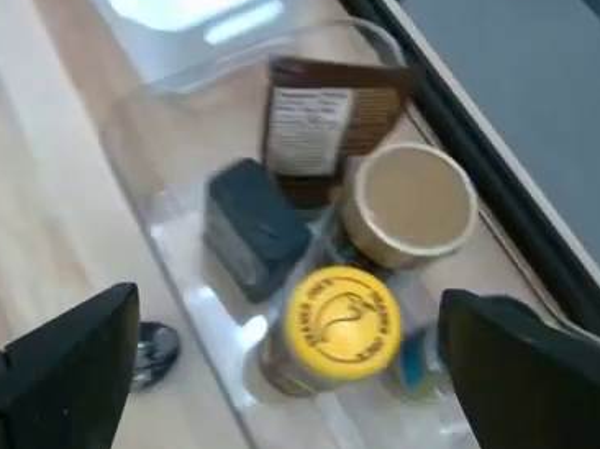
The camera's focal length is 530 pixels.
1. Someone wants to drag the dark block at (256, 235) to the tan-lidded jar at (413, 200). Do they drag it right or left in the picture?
right
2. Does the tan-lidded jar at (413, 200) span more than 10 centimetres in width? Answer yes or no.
no
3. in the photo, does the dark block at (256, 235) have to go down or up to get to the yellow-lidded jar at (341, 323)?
down
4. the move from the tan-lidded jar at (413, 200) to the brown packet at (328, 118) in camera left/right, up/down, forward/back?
left: 3.4 centimetres, then up: 4.5 centimetres, then forward: 3.6 centimetres
